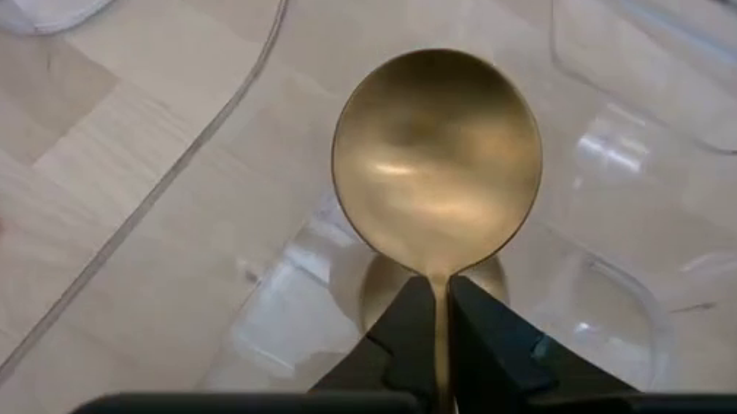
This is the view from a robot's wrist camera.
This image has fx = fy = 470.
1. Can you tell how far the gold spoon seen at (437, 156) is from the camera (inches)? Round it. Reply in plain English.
It's 4 inches away.
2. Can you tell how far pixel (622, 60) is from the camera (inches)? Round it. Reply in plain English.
It's 9 inches away.
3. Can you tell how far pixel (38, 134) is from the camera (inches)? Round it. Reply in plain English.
It's 7 inches away.
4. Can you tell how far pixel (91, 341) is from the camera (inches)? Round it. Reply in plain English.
It's 6 inches away.
